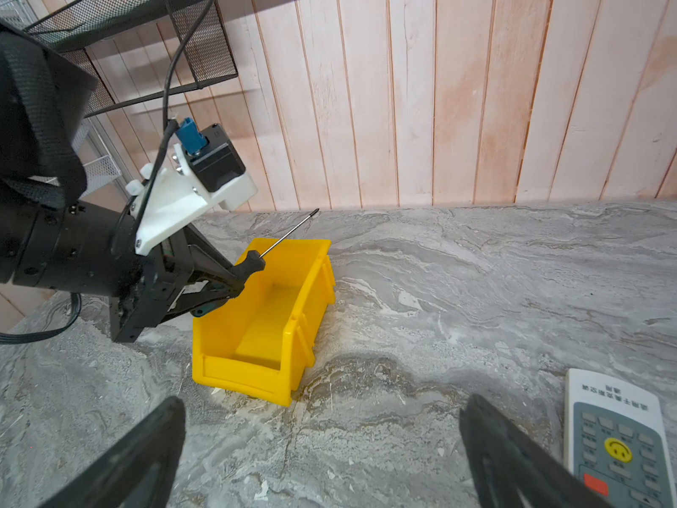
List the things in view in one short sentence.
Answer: In view are a robot arm with a gripper, a screwdriver, a yellow bin, a remote control, and part of a black mesh rack.
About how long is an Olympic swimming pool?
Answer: 50 metres
What's the distance between the screwdriver at pixel column 251, row 265 and the white remote at pixel column 615, row 439? Give it in inches.
Answer: 12.5 inches.
hey which is further back, the screwdriver at pixel column 251, row 265 or pixel column 184, row 219
Answer: The screwdriver at pixel column 251, row 265.
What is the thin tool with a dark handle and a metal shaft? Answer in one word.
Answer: Screwdriver
is pixel column 512, row 486 nearer to camera compared to the white remote at pixel column 615, row 439
Yes or no?
Answer: Yes.
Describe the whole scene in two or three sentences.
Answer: A black robot arm with a white bracket reaches in from the left and holds a screwdriver above a yellow bin. The bin sits on a grey marbled surface, with a remote control at the lower right. Behind the surface is a wall of pale pinkish wooden planks.
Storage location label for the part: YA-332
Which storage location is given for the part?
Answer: The part's storage location is YA-332.
